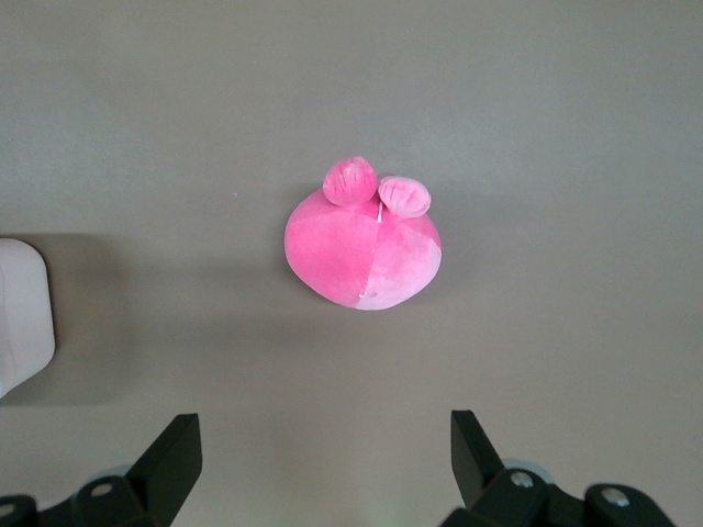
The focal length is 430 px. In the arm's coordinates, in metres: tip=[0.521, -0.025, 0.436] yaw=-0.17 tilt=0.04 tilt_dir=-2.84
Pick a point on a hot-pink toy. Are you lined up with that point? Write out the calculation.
Hot-pink toy: pixel (363, 238)
Spot straight below the gripper: (352, 281)
Gap right in the image ≈ 0.012 m
Gap up in the image ≈ 0.049 m
Image right, in the arm's axes = (cos(yaw), sin(yaw)) = (cos(-0.17), sin(-0.17)) = (0.986, -0.169)
Image up, in the arm's axes = (-sin(yaw), cos(yaw)) = (0.169, 0.986)
Move = gap right × image right + gap up × image up = 0.012 × (0.986, -0.169) + 0.049 × (0.169, 0.986) = (0.020, 0.046) m
New position = tip + move = (0.521, -0.025) + (0.020, 0.046) = (0.541, 0.021) m
Length of the move = √(0.020² + 0.046²) = 0.050 m
Lined up (within 0.02 m)? 0.050 ≥ 0.02, so no
